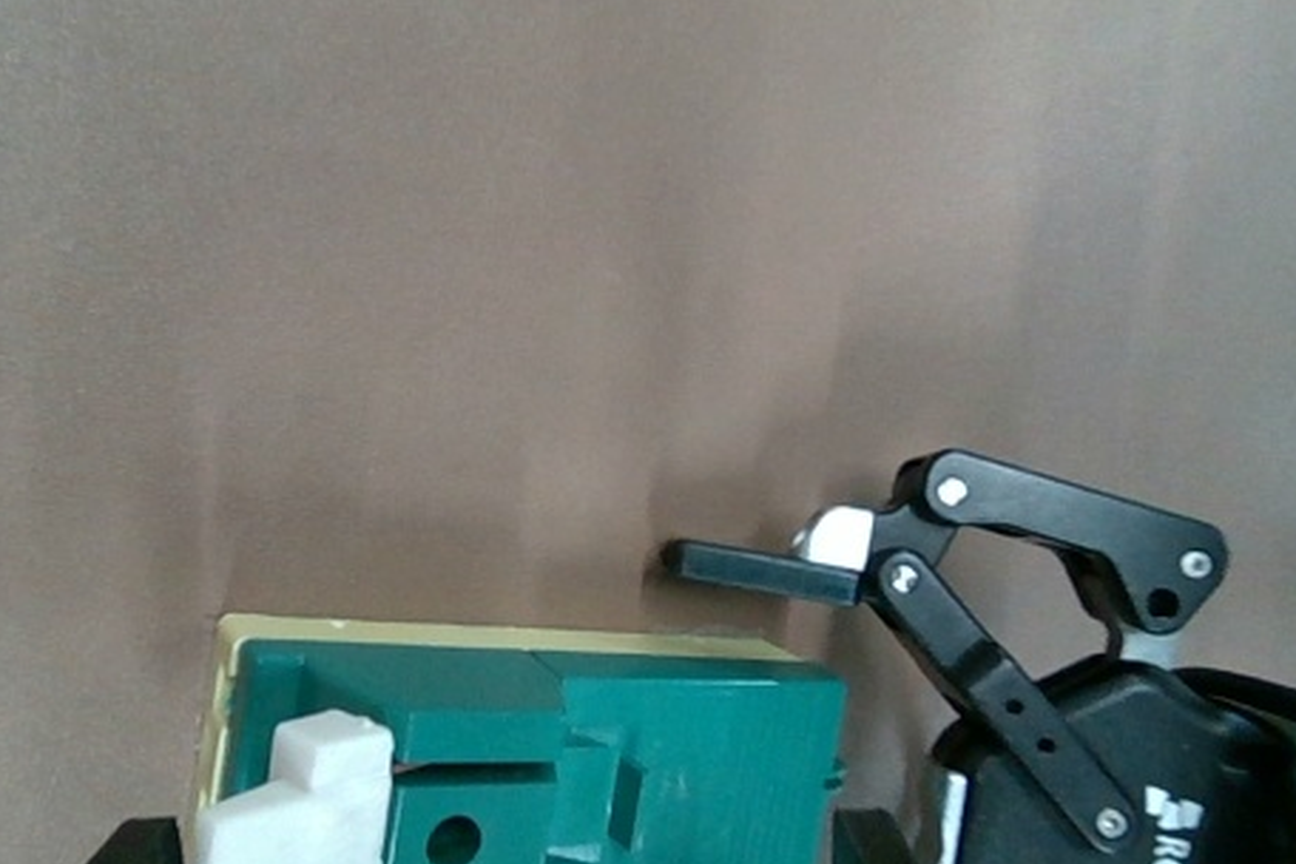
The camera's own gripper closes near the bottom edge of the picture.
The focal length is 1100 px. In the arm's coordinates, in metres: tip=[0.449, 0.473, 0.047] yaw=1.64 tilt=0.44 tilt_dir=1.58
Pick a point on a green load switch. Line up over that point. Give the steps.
Green load switch: pixel (572, 768)
Spot straight below the gripper: (493, 810)
Gap right in the picture ≈ 0.020 m
Gap up in the picture ≈ -0.003 m
Picture right, in the arm's axes = (cos(yaw), sin(yaw)) = (cos(1.64), sin(1.64)) = (-0.069, 0.998)
Picture up, in the arm's axes = (-sin(yaw), cos(yaw)) = (-0.998, -0.069)
Move = gap right * picture right + gap up * picture up = 0.020 * (-0.069, 0.998) + (-0.003) * (-0.998, -0.069) = (0.002, 0.020) m
New position = tip + move = (0.449, 0.473) + (0.002, 0.020) = (0.451, 0.493) m
Length of the move = sqrt(0.002^2 + 0.020^2) = 0.02010 m
Lined up before the move (within 0.02 m)? 0.02010 >= 0.02, so no
